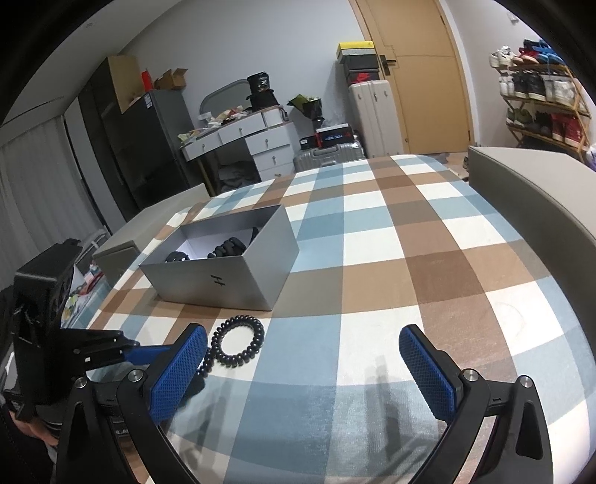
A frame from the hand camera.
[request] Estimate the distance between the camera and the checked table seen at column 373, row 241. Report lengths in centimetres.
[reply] Somewhere near 25.1 centimetres.
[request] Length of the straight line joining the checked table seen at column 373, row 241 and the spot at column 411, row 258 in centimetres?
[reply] I'd say 5.3 centimetres.
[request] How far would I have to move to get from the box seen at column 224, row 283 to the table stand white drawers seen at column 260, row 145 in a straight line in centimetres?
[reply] About 169.4 centimetres, straight-line.
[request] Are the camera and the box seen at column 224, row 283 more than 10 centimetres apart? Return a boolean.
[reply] True
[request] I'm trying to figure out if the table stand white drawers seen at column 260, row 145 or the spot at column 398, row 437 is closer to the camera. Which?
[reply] The closer one is the spot at column 398, row 437.
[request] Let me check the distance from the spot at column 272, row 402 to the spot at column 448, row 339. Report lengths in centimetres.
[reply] My estimate is 13.1 centimetres.
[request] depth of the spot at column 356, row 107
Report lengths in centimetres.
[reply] Roughly 134.4 centimetres.
